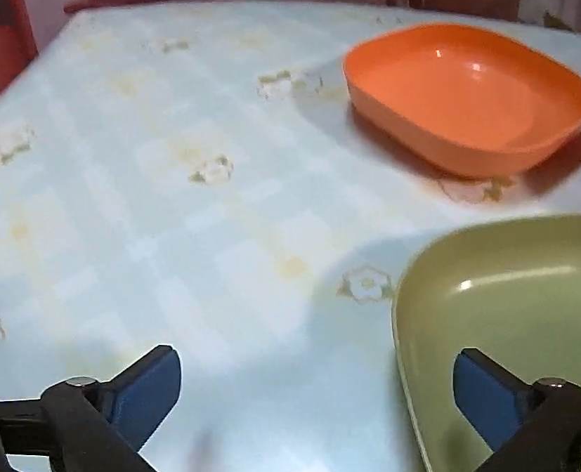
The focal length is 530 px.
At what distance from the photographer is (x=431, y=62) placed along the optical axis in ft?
1.171

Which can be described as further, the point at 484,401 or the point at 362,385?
the point at 362,385

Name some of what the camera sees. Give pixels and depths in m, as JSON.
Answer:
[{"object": "tabletop", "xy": [157, 206], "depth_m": 0.282}]

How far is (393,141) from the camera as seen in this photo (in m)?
0.314

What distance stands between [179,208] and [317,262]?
0.273 feet

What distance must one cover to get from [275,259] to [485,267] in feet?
0.321

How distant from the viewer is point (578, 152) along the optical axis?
0.990 ft

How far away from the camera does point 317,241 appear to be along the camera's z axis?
0.259 meters

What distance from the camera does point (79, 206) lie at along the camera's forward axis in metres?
0.285

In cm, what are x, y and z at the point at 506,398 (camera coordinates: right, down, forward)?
(4.7, 3.6, 10.4)

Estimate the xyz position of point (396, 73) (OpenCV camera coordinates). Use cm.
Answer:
(7.3, -11.3, 34.7)

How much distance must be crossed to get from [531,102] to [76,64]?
0.372m

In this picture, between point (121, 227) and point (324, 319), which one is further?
point (121, 227)

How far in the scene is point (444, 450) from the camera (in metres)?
0.174

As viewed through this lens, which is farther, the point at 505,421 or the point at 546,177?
the point at 546,177

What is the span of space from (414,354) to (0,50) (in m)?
0.796

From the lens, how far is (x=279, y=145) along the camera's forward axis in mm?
316

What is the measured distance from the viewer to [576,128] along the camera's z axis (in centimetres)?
26.6
